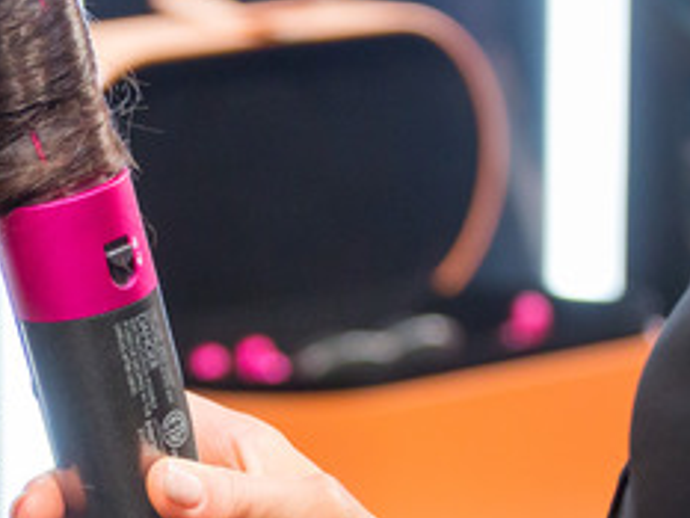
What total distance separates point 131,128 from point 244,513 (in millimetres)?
1054

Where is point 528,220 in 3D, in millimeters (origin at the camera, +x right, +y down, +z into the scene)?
(230, -47, 2411)

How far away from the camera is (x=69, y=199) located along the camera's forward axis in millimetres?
754

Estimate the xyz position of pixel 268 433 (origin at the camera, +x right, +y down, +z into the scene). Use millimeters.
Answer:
(-44, 100, 1064)

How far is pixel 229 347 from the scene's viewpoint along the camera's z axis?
6.64 ft

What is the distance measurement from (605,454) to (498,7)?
57 cm

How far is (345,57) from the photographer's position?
2.14 metres

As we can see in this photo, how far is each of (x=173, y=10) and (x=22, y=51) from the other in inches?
48.4

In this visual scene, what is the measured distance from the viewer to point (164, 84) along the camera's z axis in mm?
1954

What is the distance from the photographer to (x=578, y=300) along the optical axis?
2389mm

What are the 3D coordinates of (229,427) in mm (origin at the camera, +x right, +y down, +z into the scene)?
(-65, 96, 1054)

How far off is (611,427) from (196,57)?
735mm

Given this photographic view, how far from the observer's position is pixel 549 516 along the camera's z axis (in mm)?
2265

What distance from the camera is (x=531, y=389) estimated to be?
7.32 feet

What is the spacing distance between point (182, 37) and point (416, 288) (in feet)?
1.50

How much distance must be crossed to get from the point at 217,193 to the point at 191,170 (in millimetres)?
44

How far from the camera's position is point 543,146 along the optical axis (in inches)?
96.0

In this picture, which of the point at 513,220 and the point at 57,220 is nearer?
the point at 57,220

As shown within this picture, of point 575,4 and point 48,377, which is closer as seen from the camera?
point 48,377

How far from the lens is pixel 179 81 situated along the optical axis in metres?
1.97

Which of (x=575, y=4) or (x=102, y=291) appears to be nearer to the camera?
(x=102, y=291)
